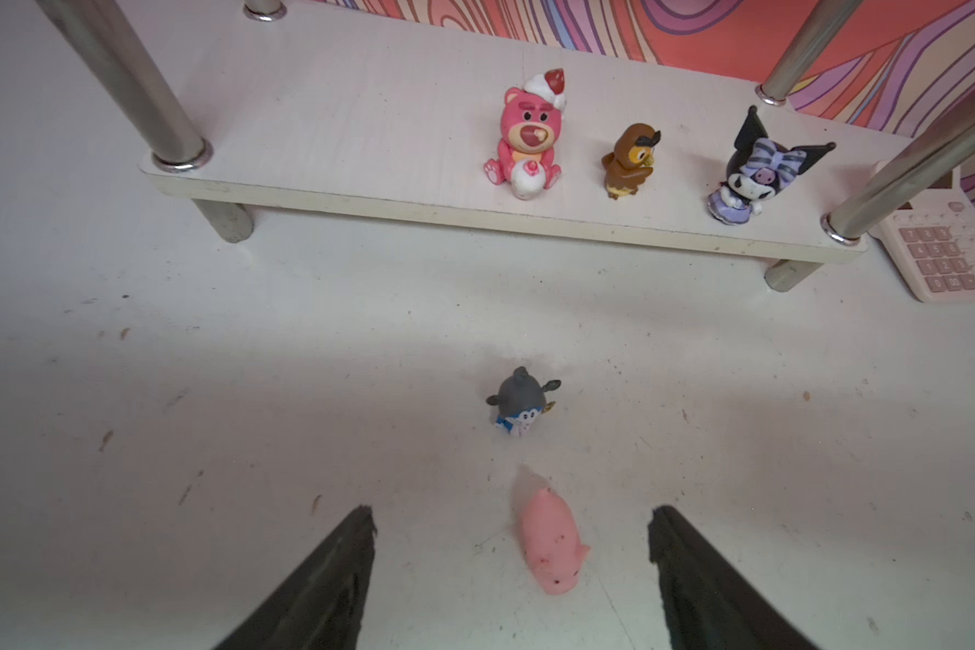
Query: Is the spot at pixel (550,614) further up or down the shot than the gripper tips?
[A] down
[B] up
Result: [A]
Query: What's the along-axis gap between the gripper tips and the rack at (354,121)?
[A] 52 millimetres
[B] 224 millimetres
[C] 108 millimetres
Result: [B]
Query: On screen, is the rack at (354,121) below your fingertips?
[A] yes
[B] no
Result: [B]
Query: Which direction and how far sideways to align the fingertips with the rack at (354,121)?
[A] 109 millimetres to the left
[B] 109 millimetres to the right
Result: [A]
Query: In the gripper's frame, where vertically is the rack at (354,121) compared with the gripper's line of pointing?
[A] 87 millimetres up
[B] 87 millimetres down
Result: [A]
